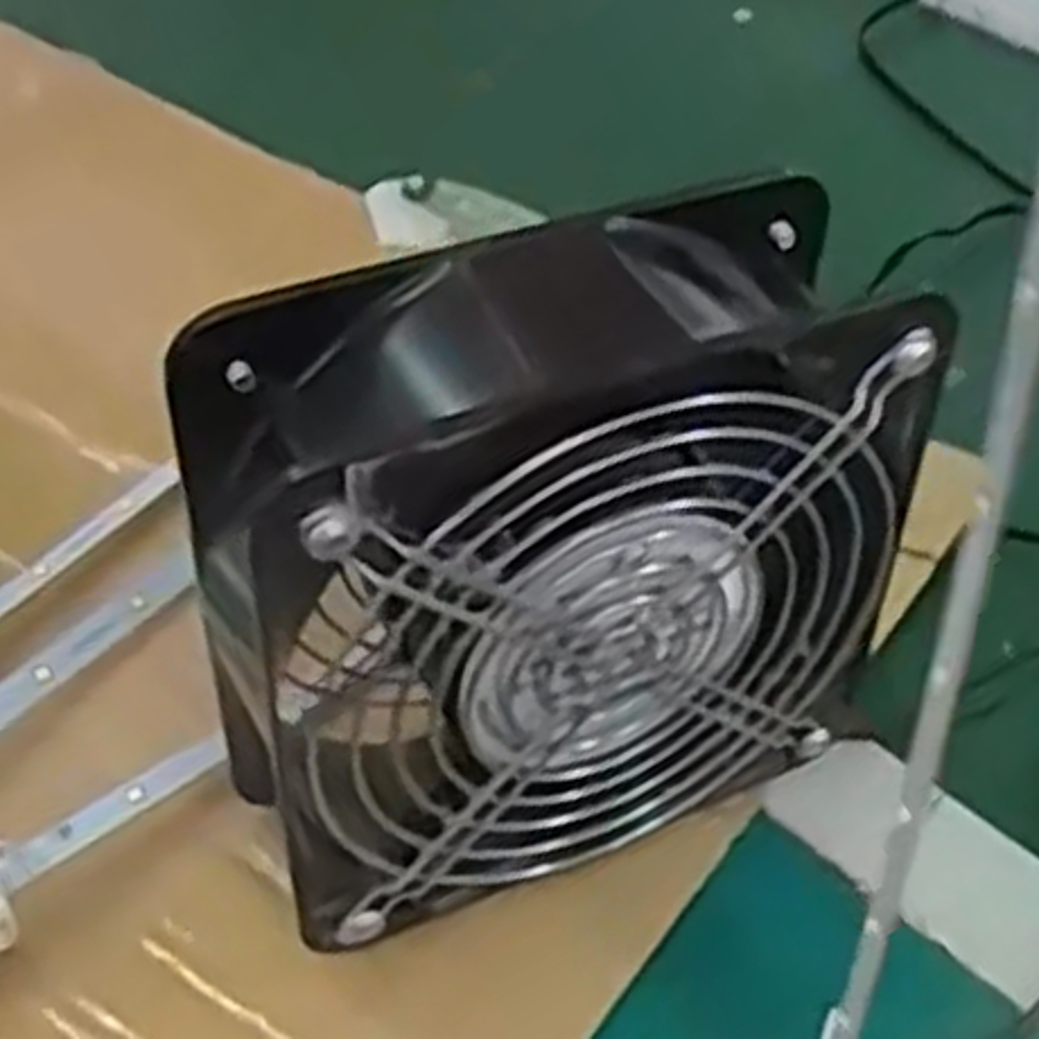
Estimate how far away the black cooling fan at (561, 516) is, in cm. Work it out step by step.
Endpoints: (188, 526), (959, 332)
Physical size ≈ 17.5 cm
Size in the image = √((959 - 188)² + (526 - 332)²) = 795 px
Focal length ≈ 1540 px
Distance = focal length × physical size / size in the image = 1540 × 17.5 / 795 = 33.9 cm
